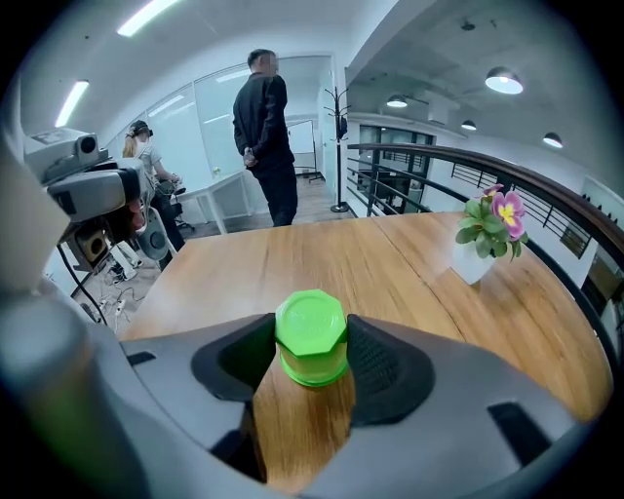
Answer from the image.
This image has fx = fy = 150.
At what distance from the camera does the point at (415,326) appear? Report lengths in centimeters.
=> 14.4 centimeters
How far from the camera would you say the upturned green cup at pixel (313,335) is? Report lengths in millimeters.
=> 81 millimeters
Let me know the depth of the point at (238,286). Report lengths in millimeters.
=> 217 millimeters
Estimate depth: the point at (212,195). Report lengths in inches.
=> 50.7 inches
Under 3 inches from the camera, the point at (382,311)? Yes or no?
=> No
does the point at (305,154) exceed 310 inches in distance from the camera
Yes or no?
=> No
